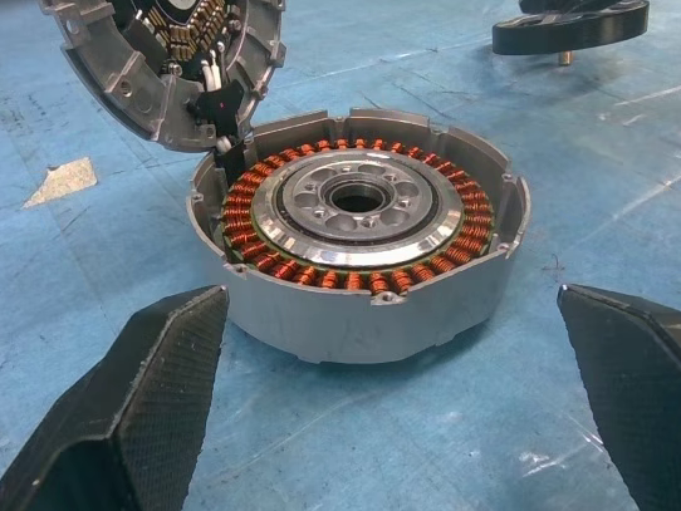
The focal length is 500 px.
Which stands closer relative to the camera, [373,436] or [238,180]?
[373,436]

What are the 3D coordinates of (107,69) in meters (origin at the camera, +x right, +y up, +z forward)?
(-0.054, 0.043, 0.117)

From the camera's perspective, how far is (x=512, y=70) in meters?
0.281

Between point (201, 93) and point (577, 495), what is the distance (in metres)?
0.137

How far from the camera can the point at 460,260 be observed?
0.128 meters

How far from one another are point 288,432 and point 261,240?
0.051m

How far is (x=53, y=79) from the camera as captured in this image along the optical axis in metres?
0.287

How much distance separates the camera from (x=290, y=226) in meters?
0.136

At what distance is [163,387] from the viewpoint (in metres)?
0.071

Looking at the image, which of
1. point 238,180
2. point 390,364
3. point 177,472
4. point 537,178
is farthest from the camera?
point 537,178

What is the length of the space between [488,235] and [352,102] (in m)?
0.144

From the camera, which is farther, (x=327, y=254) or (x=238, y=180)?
(x=238, y=180)

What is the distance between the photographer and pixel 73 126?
24.1 centimetres

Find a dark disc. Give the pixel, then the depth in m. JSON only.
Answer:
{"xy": [567, 25], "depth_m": 0.246}

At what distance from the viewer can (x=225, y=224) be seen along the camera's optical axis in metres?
0.140

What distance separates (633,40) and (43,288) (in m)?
0.352

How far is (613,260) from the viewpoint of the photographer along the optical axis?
0.159 metres

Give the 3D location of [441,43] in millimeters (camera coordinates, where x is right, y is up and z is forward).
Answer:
(63, 133, 317)
